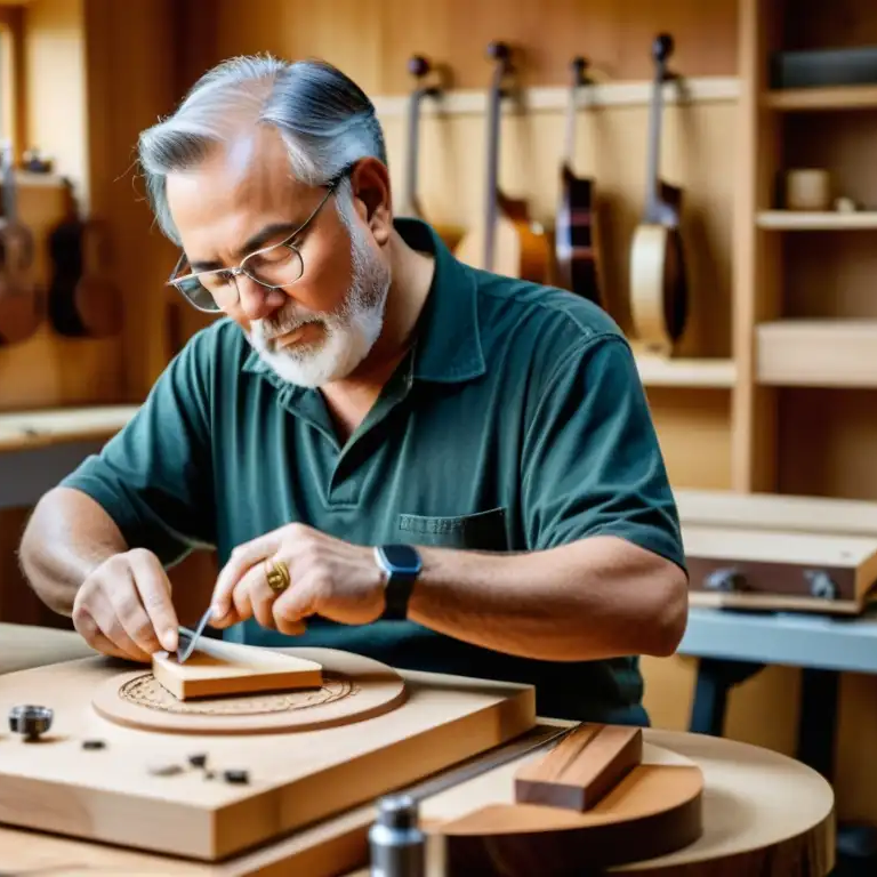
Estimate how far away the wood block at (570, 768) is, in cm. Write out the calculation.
Endpoints: (530, 804), (635, 727)
True size ≈ 10.4 cm
Size in pixels = √((635 − 530)² + (804 − 727)²) = 130 px
Focal length ≈ 1570 px
Depth = focal length × true size / size in pixels = 1570 × 10.4 / 130 = 125.6 cm
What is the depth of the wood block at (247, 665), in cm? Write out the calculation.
Endpoints: (155, 678), (319, 663)
True size ≈ 15.7 cm
Size in pixels = √((319 − 155)² + (678 − 663)²) = 165 px
Depth = focal length × true size / size in pixels = 1570 × 15.7 / 165 = 149.4 cm
